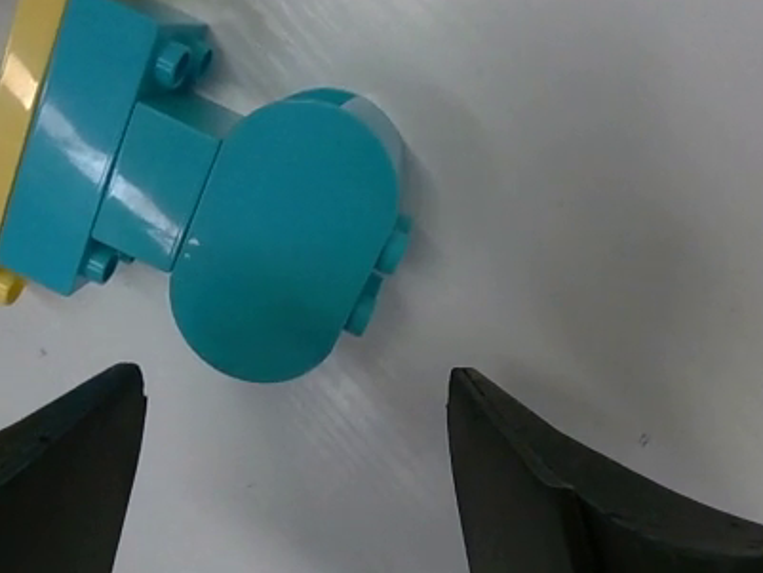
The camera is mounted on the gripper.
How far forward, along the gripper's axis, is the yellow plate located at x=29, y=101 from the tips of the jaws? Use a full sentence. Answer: The gripper's remaining advance to be level with the yellow plate located at x=29, y=101 is 0.045 metres.
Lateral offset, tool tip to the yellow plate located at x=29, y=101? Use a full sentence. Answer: The lateral shift required before the jaws line up with the yellow plate located at x=29, y=101 is 0.054 metres to the left.
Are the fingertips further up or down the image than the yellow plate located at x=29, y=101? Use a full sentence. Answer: In the image, the fingertips appear further down.
